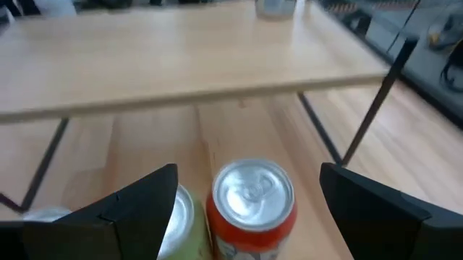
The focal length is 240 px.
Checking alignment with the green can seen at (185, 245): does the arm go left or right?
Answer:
left
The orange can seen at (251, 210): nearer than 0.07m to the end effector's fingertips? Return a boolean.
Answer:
True
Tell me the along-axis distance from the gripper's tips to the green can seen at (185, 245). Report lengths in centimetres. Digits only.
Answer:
1.3
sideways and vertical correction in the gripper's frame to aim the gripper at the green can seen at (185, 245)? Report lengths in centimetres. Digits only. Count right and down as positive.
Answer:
(-3.8, 6.1)
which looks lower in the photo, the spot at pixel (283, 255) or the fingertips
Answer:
The spot at pixel (283, 255)
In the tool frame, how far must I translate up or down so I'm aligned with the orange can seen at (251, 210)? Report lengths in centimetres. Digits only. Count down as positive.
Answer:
4.6
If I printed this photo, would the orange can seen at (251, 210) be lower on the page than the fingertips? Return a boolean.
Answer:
True
